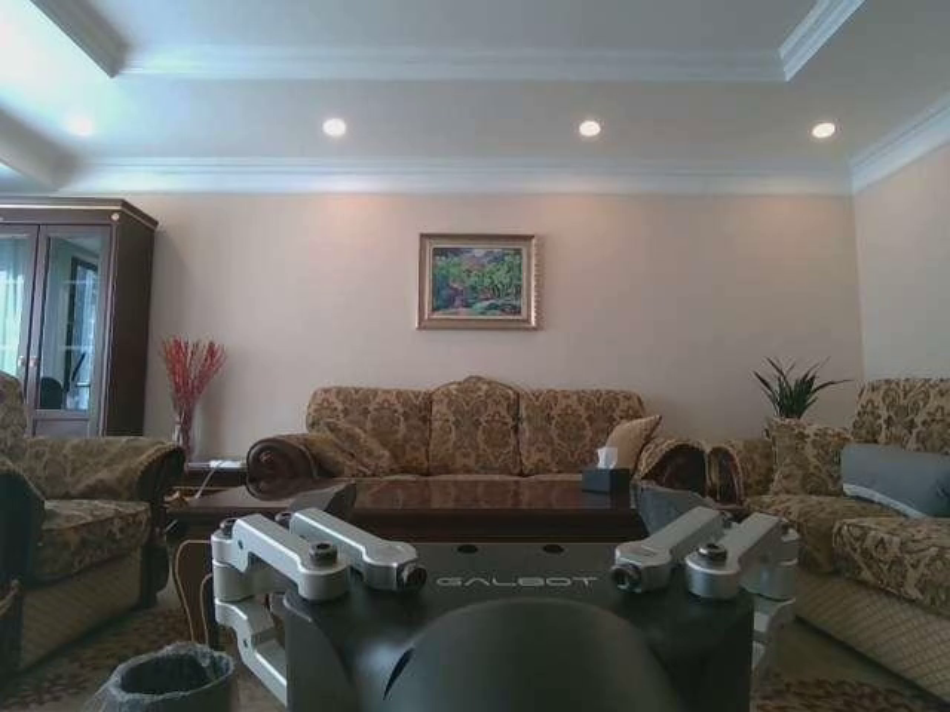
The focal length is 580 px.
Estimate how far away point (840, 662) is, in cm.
183.7
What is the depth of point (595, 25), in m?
2.805
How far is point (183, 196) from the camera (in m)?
4.014
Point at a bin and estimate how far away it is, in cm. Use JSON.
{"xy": [168, 681], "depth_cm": 124.5}
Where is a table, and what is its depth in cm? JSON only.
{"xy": [447, 506], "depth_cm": 174.6}
